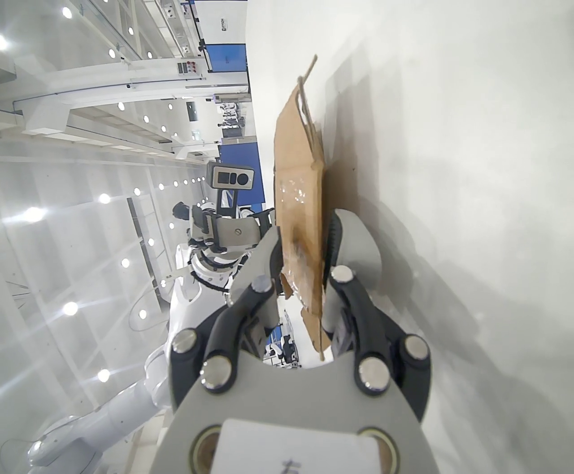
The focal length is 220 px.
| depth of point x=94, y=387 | 3.39 m. |
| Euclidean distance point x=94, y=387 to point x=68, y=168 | 3.89 m. |
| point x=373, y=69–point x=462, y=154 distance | 0.07 m. |
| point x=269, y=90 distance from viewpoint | 0.35 m. |
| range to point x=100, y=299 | 3.92 m. |
